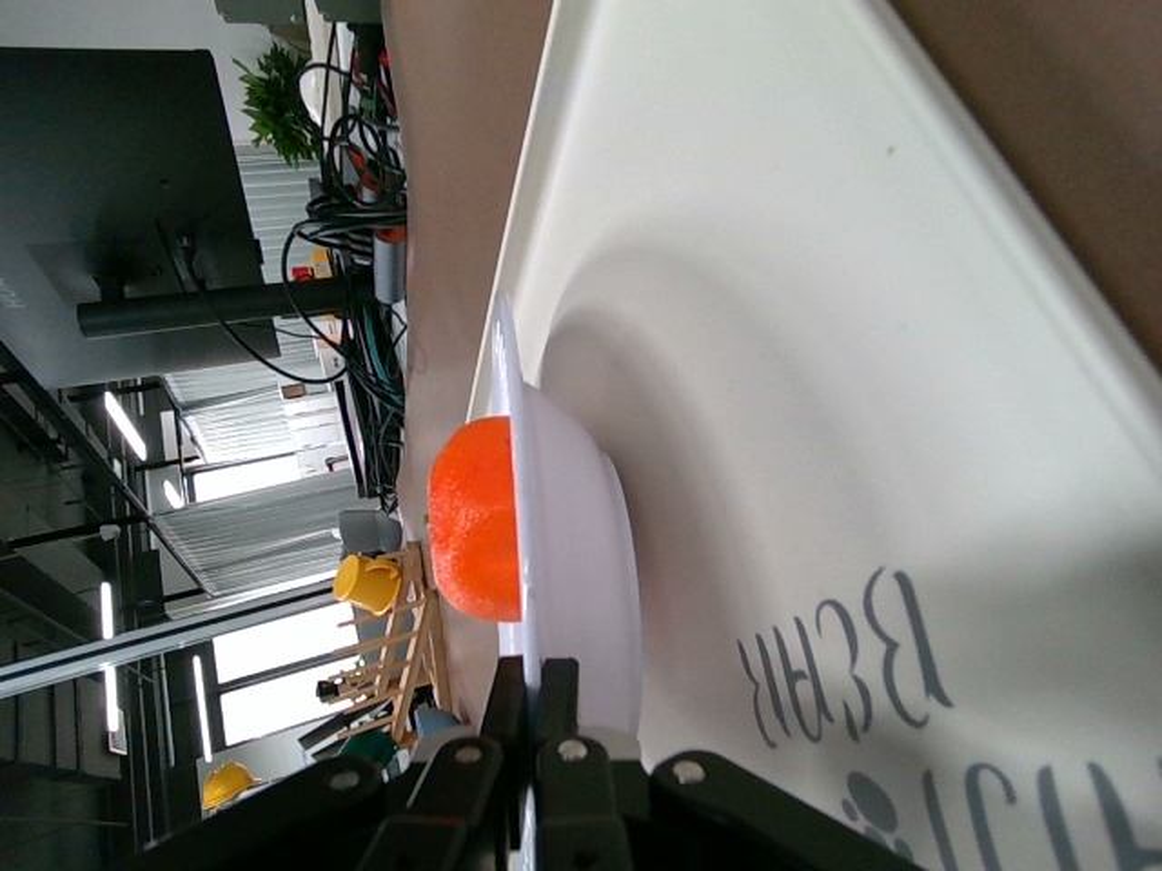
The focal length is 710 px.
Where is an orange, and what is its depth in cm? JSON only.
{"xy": [476, 518], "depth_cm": 21.5}
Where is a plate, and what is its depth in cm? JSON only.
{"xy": [581, 528], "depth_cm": 17.9}
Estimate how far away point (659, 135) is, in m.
0.185
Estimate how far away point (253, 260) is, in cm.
82.3
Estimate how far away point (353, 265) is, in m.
0.837
